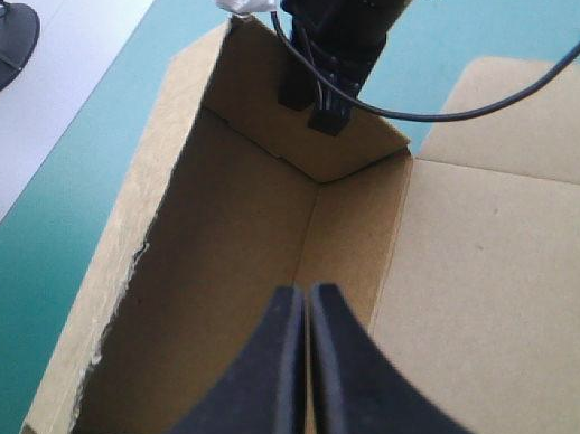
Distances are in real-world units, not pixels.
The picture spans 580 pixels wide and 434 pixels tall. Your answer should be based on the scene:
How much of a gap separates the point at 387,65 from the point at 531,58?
0.134 m

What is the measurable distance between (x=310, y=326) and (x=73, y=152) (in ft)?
2.241

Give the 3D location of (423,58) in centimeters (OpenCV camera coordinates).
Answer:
(13.1, -15.6, 53.4)

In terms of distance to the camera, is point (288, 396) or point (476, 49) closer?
point (288, 396)

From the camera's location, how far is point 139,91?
2.305ft

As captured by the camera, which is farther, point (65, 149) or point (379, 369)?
point (65, 149)

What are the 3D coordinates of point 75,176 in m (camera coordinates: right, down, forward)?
(-0.267, -0.052, 0.699)

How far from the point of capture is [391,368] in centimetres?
8.5

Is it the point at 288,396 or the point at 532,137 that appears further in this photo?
the point at 532,137

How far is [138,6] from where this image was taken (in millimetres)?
2409

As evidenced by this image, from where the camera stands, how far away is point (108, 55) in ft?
7.747

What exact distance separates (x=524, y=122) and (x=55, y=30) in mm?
2633

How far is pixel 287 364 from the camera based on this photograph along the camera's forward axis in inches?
3.41

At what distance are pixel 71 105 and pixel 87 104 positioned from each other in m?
1.745

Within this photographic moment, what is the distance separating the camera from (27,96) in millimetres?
2501

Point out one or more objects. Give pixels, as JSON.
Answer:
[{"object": "box", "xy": [506, 276]}]

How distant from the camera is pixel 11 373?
24.65 inches

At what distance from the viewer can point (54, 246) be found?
2.196ft
